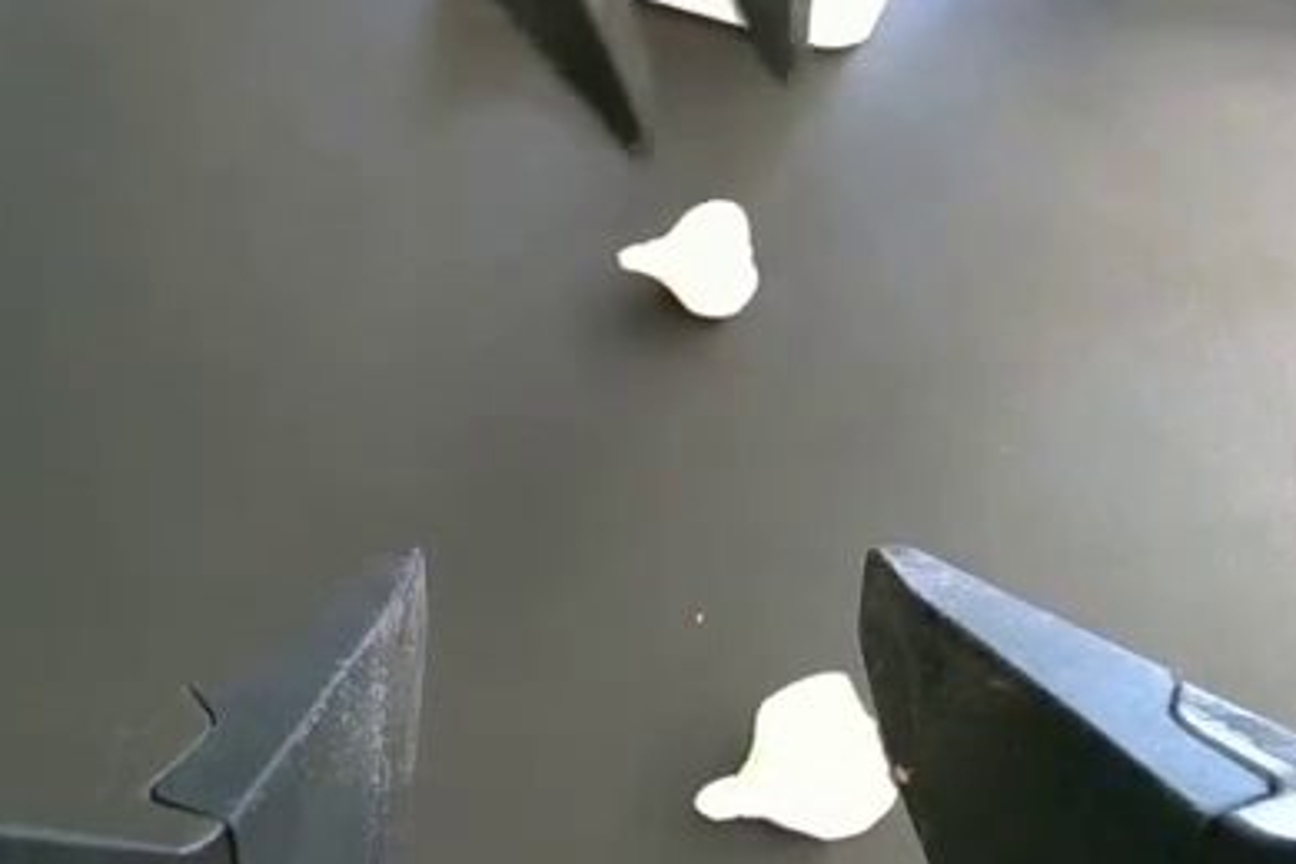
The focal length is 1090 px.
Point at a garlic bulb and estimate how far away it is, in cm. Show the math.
Position in the image: (815, 789)
Edges: (759, 712), (823, 840)
Size in the image = sqrt((823 - 759)**2 + (840 - 712)**2) = 143 px
Actual size ~ 3.1 cm
Depth = focal length * actual size / size in the image = 1090 * 3.1 / 143 = 23.6 cm
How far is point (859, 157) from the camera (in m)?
0.395
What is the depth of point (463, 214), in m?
0.358
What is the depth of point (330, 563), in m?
0.278
